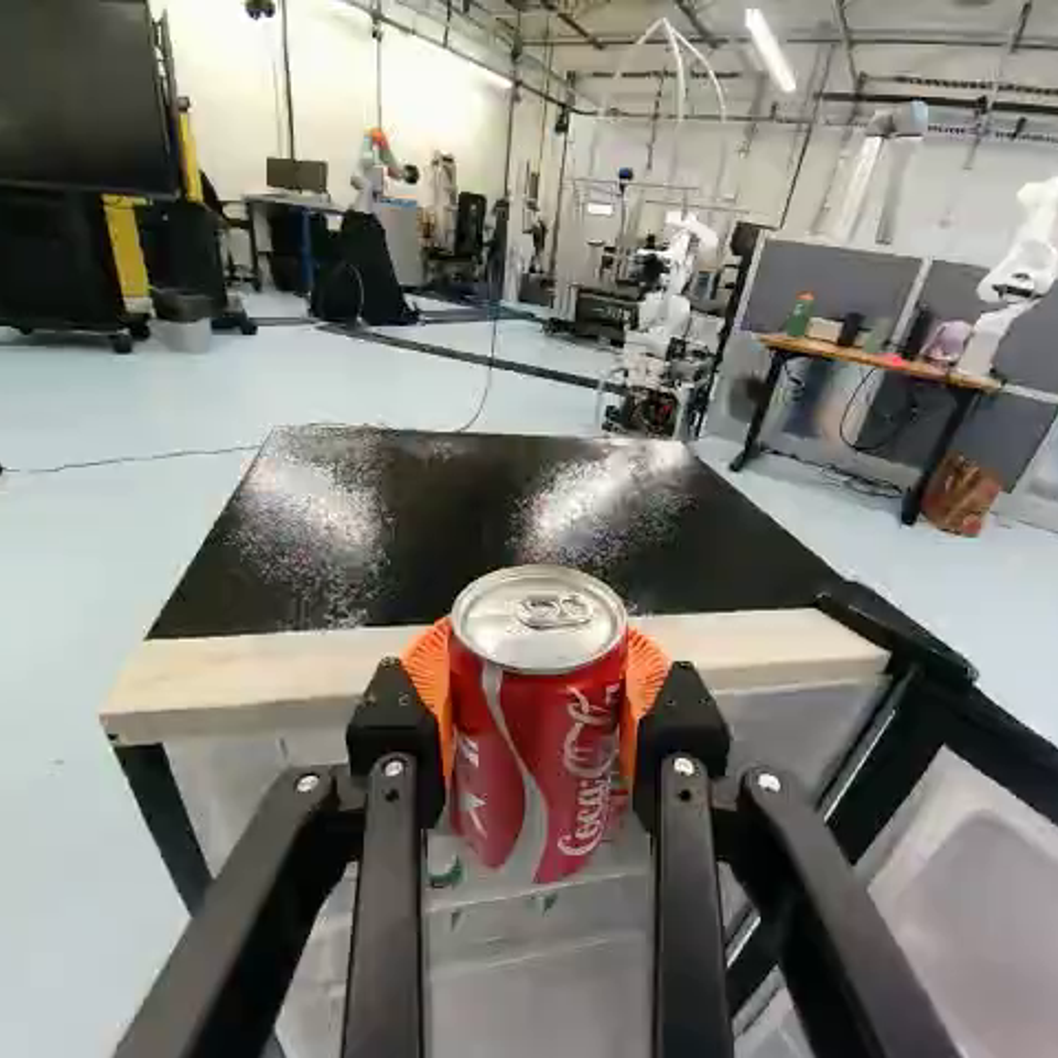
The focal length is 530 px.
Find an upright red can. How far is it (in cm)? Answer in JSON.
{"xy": [536, 737], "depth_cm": 15.4}
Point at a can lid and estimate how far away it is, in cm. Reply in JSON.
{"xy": [541, 616], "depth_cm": 16.2}
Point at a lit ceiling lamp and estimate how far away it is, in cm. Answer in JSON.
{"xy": [763, 42], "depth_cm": 532.4}
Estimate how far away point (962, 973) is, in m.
0.32
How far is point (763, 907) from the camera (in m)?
0.12
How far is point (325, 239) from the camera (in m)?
5.84
